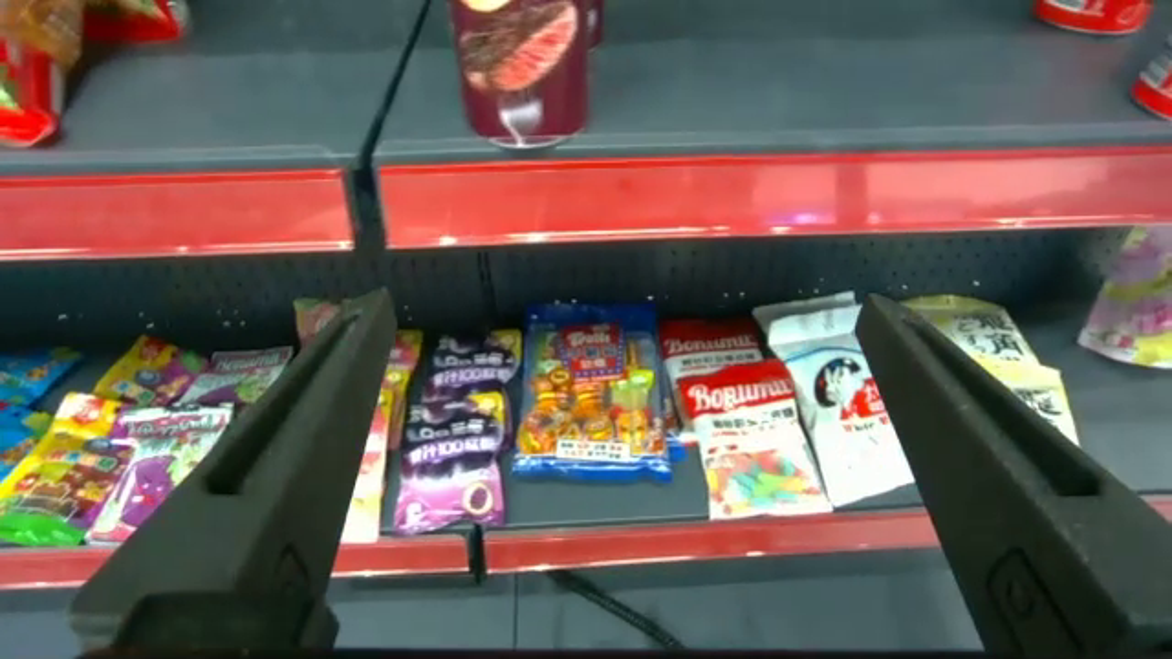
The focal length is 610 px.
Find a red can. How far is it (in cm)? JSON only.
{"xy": [522, 37], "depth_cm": 26.1}
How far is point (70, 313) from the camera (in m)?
0.763
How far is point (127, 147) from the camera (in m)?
0.308
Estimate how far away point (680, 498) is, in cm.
62.2
